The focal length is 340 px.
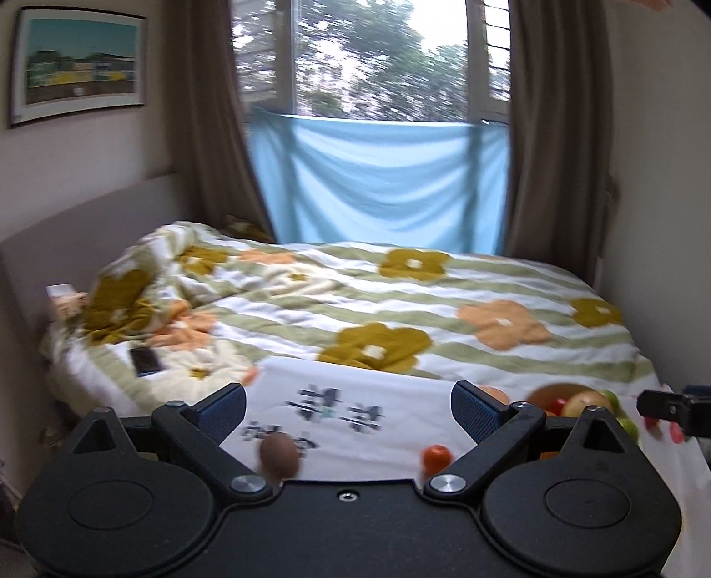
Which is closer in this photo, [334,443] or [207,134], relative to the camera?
[334,443]

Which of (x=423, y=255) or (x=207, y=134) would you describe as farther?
(x=207, y=134)

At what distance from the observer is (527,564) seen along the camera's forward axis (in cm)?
3.5

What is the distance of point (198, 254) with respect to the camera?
1312mm

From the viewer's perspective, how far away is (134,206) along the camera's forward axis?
4.108ft

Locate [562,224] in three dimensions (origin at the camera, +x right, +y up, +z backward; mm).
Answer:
(978, 320, -1371)

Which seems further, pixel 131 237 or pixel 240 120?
pixel 240 120

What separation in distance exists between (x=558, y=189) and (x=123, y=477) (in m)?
1.65

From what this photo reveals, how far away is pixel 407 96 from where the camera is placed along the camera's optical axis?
144.7 centimetres

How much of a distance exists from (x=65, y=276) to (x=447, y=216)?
1713 millimetres

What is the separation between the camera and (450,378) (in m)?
0.74

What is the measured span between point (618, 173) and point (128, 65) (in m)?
2.28

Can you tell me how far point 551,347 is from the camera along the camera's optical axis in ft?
2.77

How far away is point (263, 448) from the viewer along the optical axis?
339 millimetres

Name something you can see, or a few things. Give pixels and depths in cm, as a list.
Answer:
- brown kiwi-like fruit (279, 456): 33.2 cm
- dark phone (145, 361): 79.8 cm
- flowered quilt (400, 303): 106.7 cm

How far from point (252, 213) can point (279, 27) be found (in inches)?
41.93

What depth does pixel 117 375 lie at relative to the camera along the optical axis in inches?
28.04

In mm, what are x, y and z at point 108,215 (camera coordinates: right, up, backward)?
(-1011, 319, -1100)
